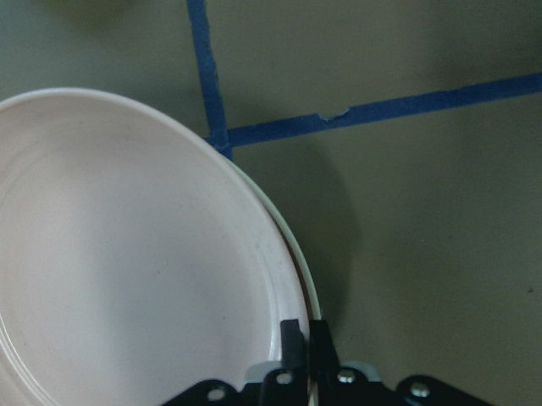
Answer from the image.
- I want to know how far point (13, 23) is from the camera. (Unit: meters) Tell me briefly.
- From the viewpoint of this photo, point (13, 23) is 0.215 m away.
- I want to know how far point (285, 346) is from the camera. (Unit: meters) Tell me briefly.
- From the viewpoint of this photo, point (285, 346) is 0.136 m away.
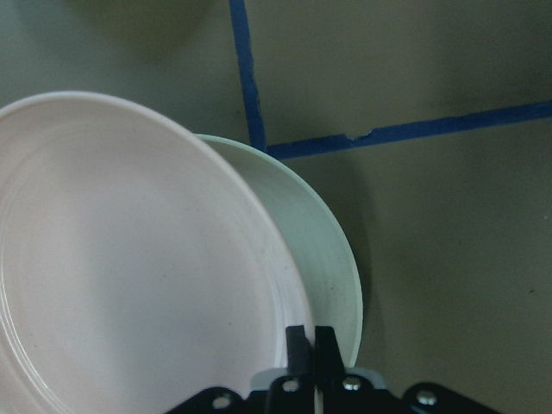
- I want to know how far point (134, 81) is from the camera. (Unit: meters) Tell me briefly.
- From the viewpoint of this photo, point (134, 81) is 0.254 m away.
- I want to know how far point (126, 362) is from the camera. (Unit: meters) Tell me briefly.
- From the viewpoint of this photo, point (126, 362) is 0.204 m away.
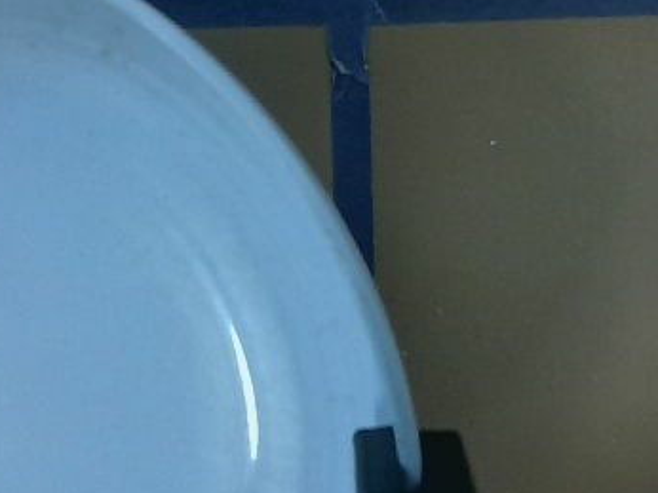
- I want to know how far point (510, 324) is from the camera. (Unit: meters) Tell me briefly.
- From the viewpoint of this photo, point (510, 324) is 0.230 m away.
- I want to know how far point (227, 250) is from the camera. (Unit: meters) Tell me briefly.
- From the viewpoint of this photo, point (227, 250) is 0.164 m away.
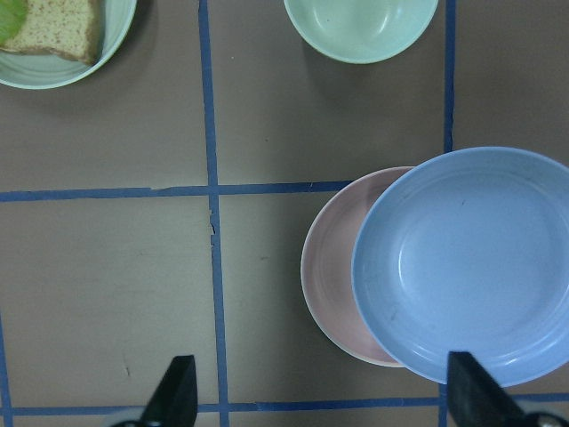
- I want to know how far point (120, 155) is from the camera. (Unit: meters) Tell me briefly.
- From the viewpoint of this photo, point (120, 155) is 0.425 m away.
- I want to know how far point (225, 156) is from the camera. (Unit: meters) Tell me briefly.
- From the viewpoint of this photo, point (225, 156) is 0.426 m away.
